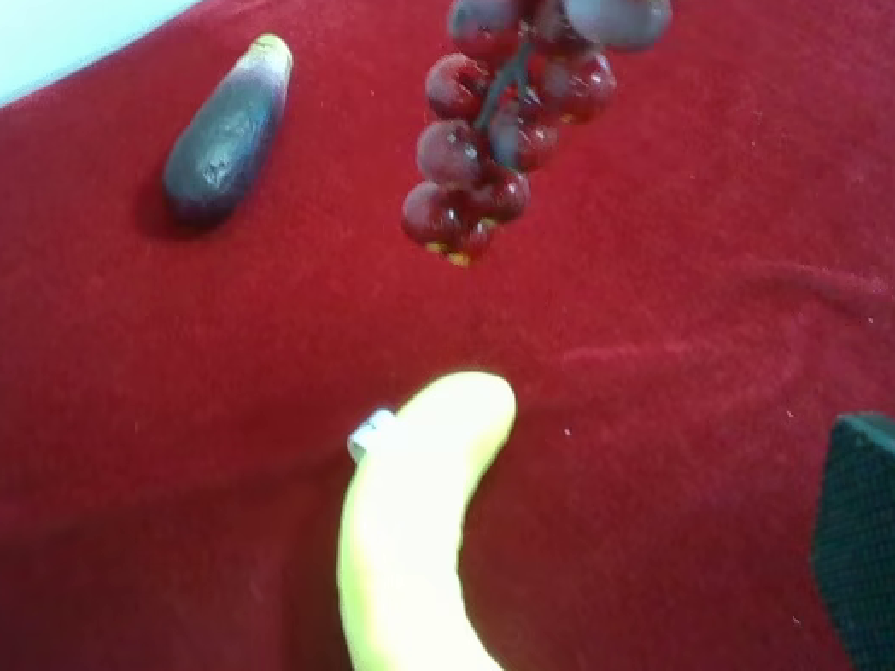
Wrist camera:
How far is the fingertip position from the whole eggplant? Answer in inches.
Answer:
16.8 in
